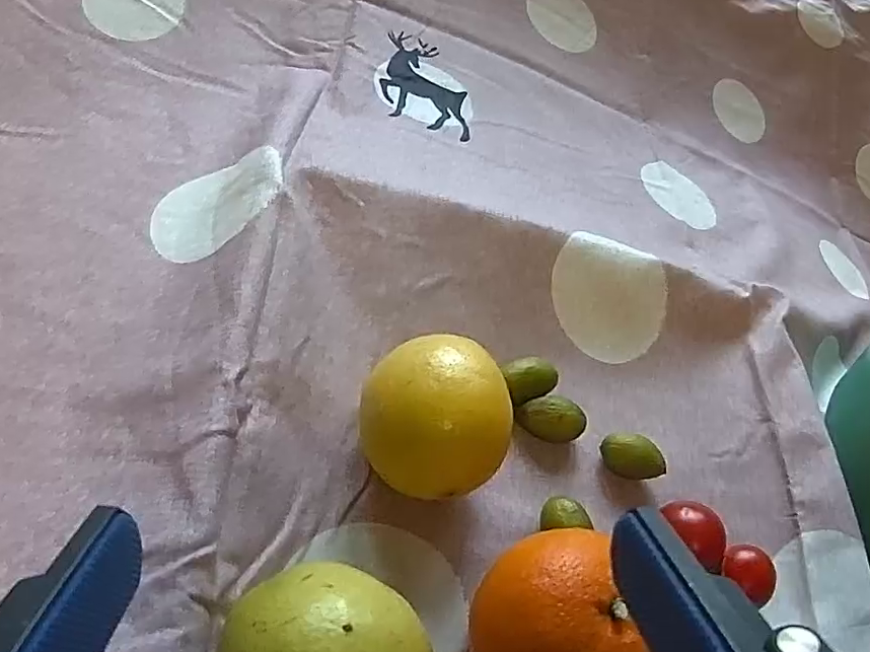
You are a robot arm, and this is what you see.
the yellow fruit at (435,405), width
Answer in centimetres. About 4.9 cm
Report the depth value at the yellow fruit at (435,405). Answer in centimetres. About 18.7 cm
